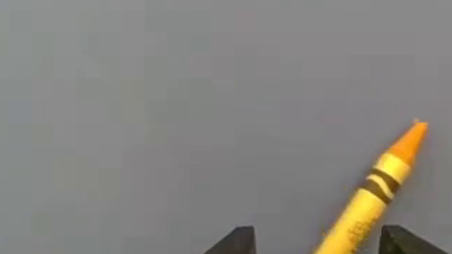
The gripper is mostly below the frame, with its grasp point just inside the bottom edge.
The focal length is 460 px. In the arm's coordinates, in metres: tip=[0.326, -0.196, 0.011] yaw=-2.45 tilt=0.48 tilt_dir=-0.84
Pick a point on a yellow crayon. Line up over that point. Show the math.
Yellow crayon: pixel (343, 247)
Going straight down, the gripper lands at: (318, 247)
Gap right in the picture ~ 0.006 m
Gap up in the picture ~ 0.000 m
Picture right, in the arm's axes = (cos(yaw), sin(yaw)) = (cos(-2.45), sin(-2.45)) = (-0.770, -0.638)
Picture up, in the arm's axes = (-sin(yaw), cos(yaw)) = (0.638, -0.770)
Move = gap right * picture right + gap up * picture up = 0.006 * (-0.770, -0.638) + 0.000 * (0.638, -0.770) = (-0.005, -0.004) m
Goal = tip + move = (0.326, -0.196) + (-0.005, -0.004) = (0.321, -0.200) m
Length of the move = sqrt((-0.005)**2 + (-0.004)**2) = 0.006 m
Lined up before the move (within 0.02 m)? 0.006 < 0.02, so yes
